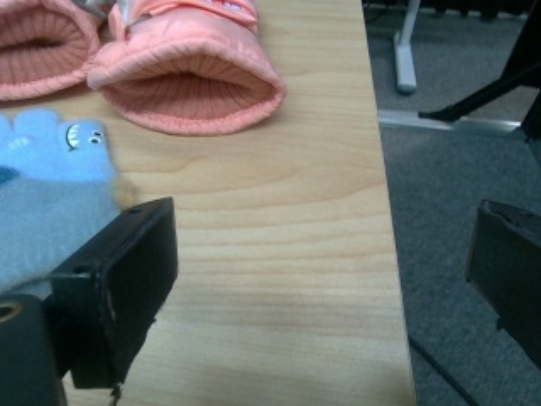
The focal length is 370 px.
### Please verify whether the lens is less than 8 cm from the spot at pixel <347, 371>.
no

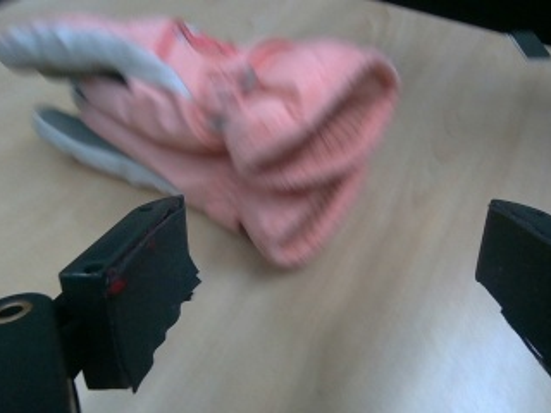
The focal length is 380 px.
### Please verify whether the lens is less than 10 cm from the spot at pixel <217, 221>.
no

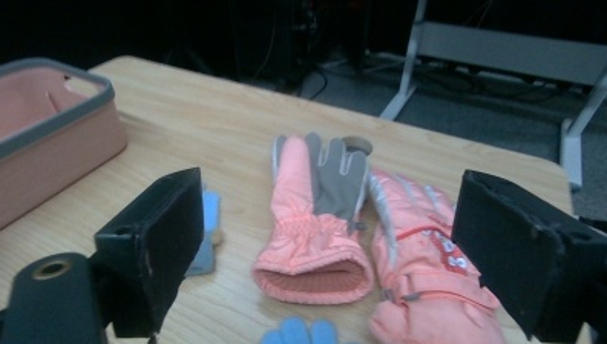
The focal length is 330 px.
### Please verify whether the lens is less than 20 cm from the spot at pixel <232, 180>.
no

